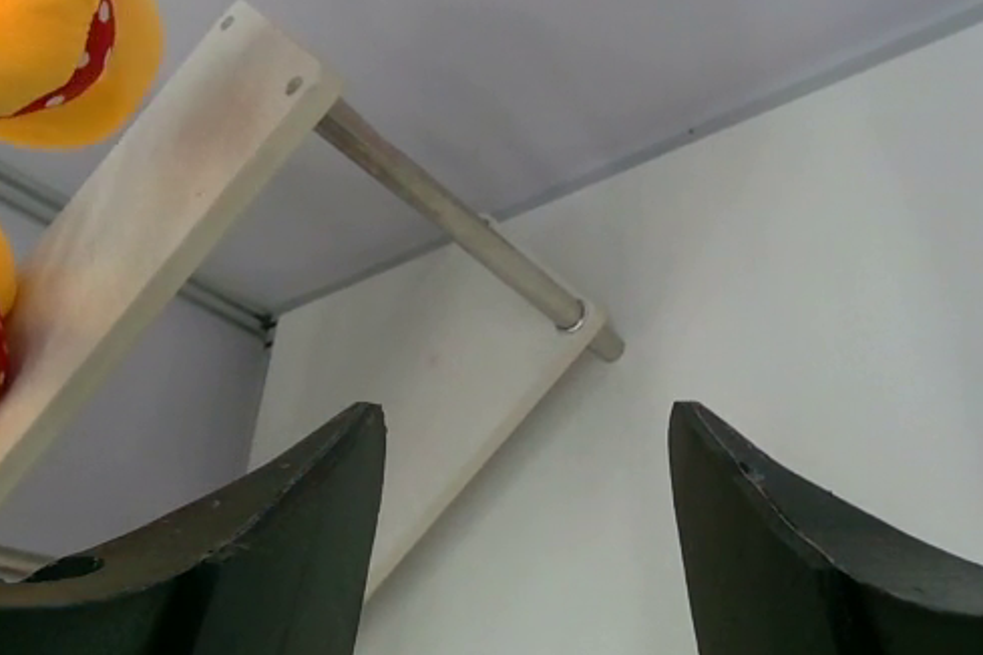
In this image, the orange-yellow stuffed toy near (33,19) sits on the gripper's left.
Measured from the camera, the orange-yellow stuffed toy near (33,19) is 11.4 inches away.
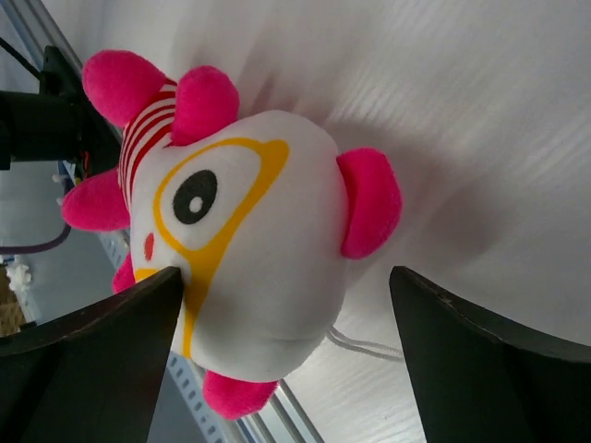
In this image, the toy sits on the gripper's left.
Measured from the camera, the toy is 4.9 inches away.
